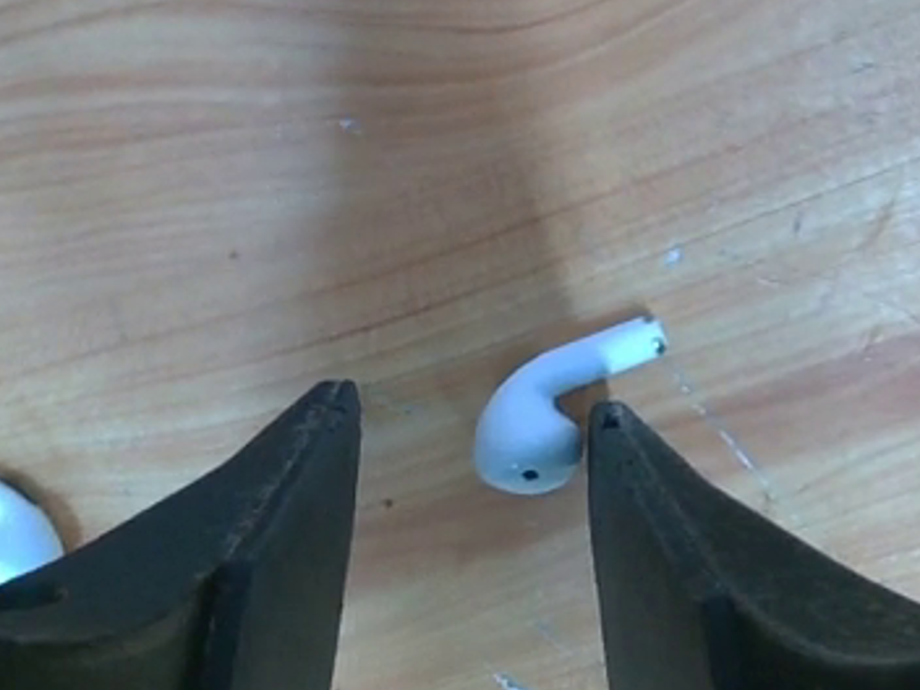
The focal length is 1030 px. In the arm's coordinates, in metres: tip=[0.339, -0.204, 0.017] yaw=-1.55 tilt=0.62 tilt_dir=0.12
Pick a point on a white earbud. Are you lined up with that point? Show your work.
White earbud: at (526, 450)
Spot straight below the gripper: (467, 407)
Gap right in the image ≈ 0.010 m
Gap up in the image ≈ -0.005 m
Image right, in the arm's axes = (cos(yaw), sin(yaw)) = (cos(-1.55), sin(-1.55)) = (0.021, -1.000)
Image up, in the arm's axes = (-sin(yaw), cos(yaw)) = (1.000, 0.021)
Move = gap right · image right + gap up · image up = 0.010 · (0.021, -1.000) + (-0.005) · (1.000, 0.021) = (-0.005, -0.010) m
Target = tip + move = (0.339, -0.204) + (-0.005, -0.010) = (0.334, -0.214) m
Length of the move = √((-0.005)² + (-0.010)²) = 0.011 m
Lined up (within 0.02 m)? 0.011 < 0.02, so yes
